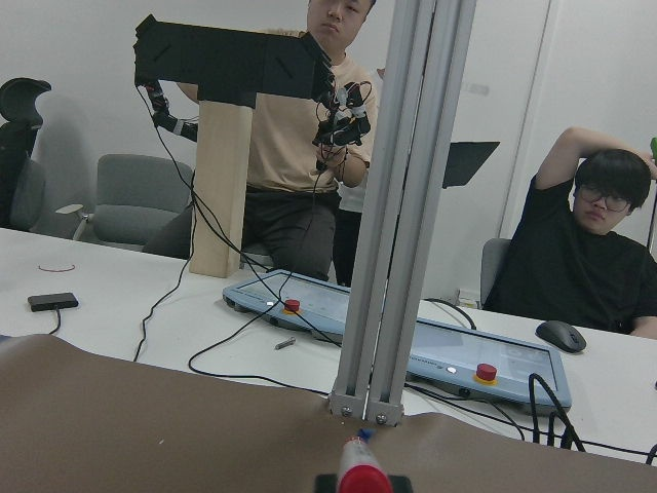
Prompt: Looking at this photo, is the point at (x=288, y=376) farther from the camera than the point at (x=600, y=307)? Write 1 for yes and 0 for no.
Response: 0

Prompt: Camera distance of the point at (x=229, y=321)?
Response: roughly 0.89 m

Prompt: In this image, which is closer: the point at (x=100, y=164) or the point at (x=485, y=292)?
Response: the point at (x=485, y=292)

